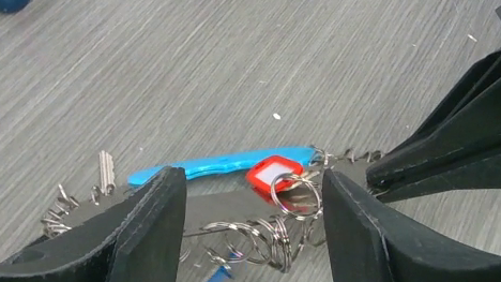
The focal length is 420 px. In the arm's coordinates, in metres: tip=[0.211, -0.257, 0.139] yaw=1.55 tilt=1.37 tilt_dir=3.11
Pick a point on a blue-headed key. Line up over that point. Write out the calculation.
Blue-headed key: at (213, 279)
Spot straight below the gripper: (243, 237)
Gap right in the image ≈ -0.017 m
Gap up in the image ≈ -0.017 m
Image right, in the arm's axes = (cos(yaw), sin(yaw)) = (cos(1.55), sin(1.55)) = (0.021, 1.000)
Image up, in the arm's axes = (-sin(yaw), cos(yaw)) = (-1.000, 0.021)
Move = gap right * image right + gap up * image up = -0.017 * (0.021, 1.000) + (-0.017) * (-1.000, 0.021) = (0.017, -0.017) m
Goal = tip + move = (0.211, -0.257) + (0.017, -0.017) = (0.228, -0.274) m
Length of the move = sqrt(0.017^2 + (-0.017)^2) = 0.024 m
Lined up already (within 0.02 m)? 0.024 >= 0.02, so no
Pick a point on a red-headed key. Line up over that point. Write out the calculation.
Red-headed key: at (273, 176)
Spot straight below the gripper: (243, 237)
Gap right in the image ≈ 0.013 m
Gap up in the image ≈ 0.026 m
Image right, in the arm's axes = (cos(yaw), sin(yaw)) = (cos(1.55), sin(1.55)) = (0.021, 1.000)
Image up, in the arm's axes = (-sin(yaw), cos(yaw)) = (-1.000, 0.021)
Move = gap right * image right + gap up * image up = 0.013 * (0.021, 1.000) + 0.026 * (-1.000, 0.021) = (-0.026, 0.014) m
Goal = tip + move = (0.211, -0.257) + (-0.026, 0.014) = (0.185, -0.243) m
Length of the move = sqrt((-0.026)^2 + 0.014^2) = 0.030 m
Lined up already (within 0.02 m)? 0.030 >= 0.02, so no
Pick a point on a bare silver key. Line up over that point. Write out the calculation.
Bare silver key: at (104, 173)
Spot straight below the gripper: (243, 237)
Gap right in the image ≈ -0.089 m
Gap up in the image ≈ 0.046 m
Image right, in the arm's axes = (cos(yaw), sin(yaw)) = (cos(1.55), sin(1.55)) = (0.021, 1.000)
Image up, in the arm's axes = (-sin(yaw), cos(yaw)) = (-1.000, 0.021)
Move = gap right * image right + gap up * image up = -0.089 * (0.021, 1.000) + 0.046 * (-1.000, 0.021) = (-0.048, -0.088) m
Goal = tip + move = (0.211, -0.257) + (-0.048, -0.088) = (0.163, -0.345) m
Length of the move = sqrt((-0.048)^2 + (-0.088)^2) = 0.100 m
Lined up already (within 0.02 m)? 0.100 >= 0.02, so no
